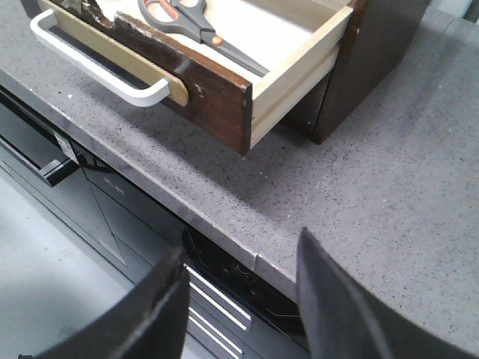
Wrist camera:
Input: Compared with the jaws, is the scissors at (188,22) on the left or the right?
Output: Left
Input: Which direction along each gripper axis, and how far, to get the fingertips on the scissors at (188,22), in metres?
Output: Left 0.057 metres / up 0.081 metres / forward 0.331 metres
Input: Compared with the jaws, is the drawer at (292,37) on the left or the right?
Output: Right
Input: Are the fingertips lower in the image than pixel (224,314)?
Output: No
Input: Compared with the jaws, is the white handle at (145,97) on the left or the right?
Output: Left
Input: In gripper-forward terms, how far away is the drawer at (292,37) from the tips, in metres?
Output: Approximately 0.326 metres
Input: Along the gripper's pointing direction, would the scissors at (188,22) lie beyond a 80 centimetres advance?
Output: No
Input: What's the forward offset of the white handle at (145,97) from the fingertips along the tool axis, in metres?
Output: Approximately 0.199 metres
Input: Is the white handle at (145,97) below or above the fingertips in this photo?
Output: Above
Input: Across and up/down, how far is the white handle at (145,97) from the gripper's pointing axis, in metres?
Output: Left 0.078 metres / up 0.022 metres
